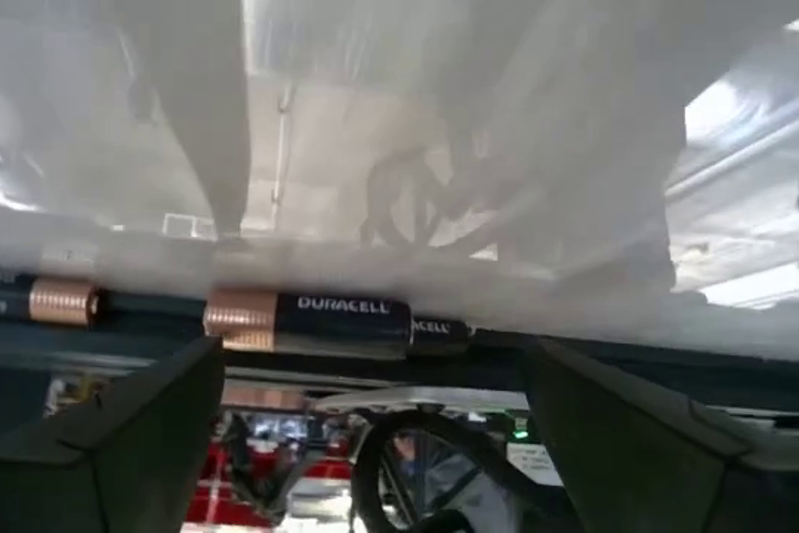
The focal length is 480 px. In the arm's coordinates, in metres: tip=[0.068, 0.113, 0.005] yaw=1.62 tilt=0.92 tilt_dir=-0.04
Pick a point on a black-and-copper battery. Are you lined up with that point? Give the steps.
Black-and-copper battery: pixel (292, 323)
Where the gripper would land if it went straight down: (381, 284)
Error right in the image: about -0.021 m
Error up in the image: about -0.005 m
Image right, in the arm's axes = (cos(yaw), sin(yaw)) = (cos(1.62), sin(1.62)) = (-0.049, 0.999)
Image up, in the arm's axes = (-sin(yaw), cos(yaw)) = (-0.999, -0.049)
Move = error right * image right + error up * image up = -0.021 * (-0.049, 0.999) + (-0.005) * (-0.999, -0.049) = (0.006, -0.021) m
New position = tip + move = (0.068, 0.113) + (0.006, -0.021) = (0.074, 0.092) m
Length of the move = sqrt(0.006^2 + (-0.021)^2) = 0.022 m
Lined up (within 0.02 m)? 0.022 >= 0.02, so no
